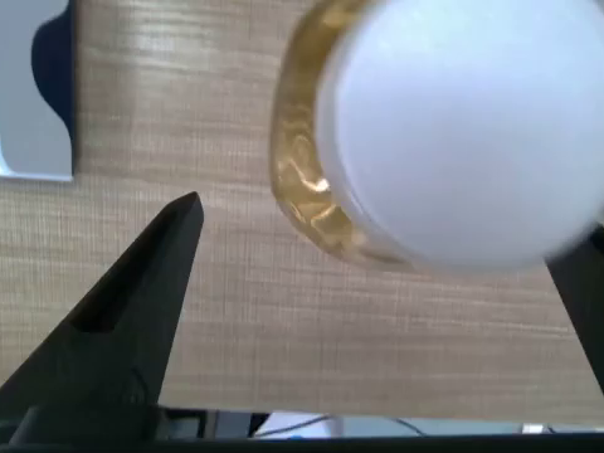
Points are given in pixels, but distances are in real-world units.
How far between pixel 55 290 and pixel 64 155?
0.08 m

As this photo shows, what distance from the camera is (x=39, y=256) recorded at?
241 mm

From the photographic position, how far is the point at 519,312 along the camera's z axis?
0.24 m

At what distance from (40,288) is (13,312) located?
2.2 cm

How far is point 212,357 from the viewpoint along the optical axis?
24.7cm

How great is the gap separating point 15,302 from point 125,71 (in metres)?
0.15

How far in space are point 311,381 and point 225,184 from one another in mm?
127

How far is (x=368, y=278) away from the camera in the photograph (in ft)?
0.78

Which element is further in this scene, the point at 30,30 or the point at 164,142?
the point at 164,142

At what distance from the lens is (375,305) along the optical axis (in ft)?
0.78

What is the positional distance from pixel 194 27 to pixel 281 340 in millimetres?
179

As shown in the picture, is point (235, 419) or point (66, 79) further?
point (235, 419)

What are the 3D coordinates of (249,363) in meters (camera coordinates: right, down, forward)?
(-0.030, 0.081, 0.247)

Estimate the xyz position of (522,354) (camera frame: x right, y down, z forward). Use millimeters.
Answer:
(134, 77, 240)

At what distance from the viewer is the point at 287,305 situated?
9.46 inches

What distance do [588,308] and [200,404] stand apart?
0.734 feet

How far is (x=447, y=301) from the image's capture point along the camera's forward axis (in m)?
0.24

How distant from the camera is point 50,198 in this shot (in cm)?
23.5

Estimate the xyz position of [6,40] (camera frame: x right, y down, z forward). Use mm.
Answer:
(-116, -73, 169)

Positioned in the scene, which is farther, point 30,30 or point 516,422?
point 516,422

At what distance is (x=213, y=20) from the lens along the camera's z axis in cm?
21.7
